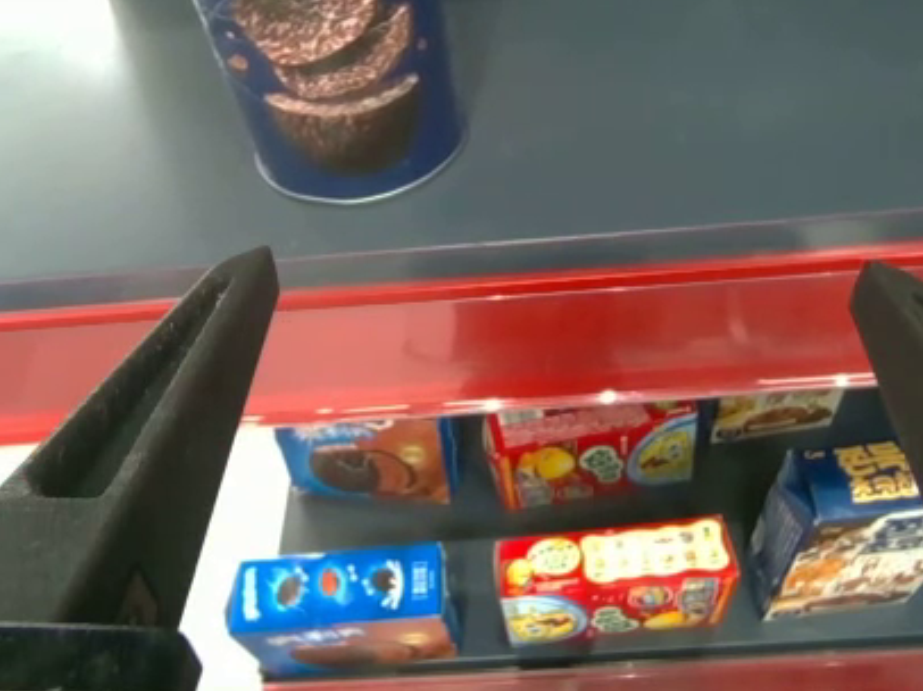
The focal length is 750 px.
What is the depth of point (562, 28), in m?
0.27
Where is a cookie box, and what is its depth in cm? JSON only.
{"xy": [599, 583], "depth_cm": 45.1}
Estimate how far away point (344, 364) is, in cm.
20.6
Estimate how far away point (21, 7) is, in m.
0.31
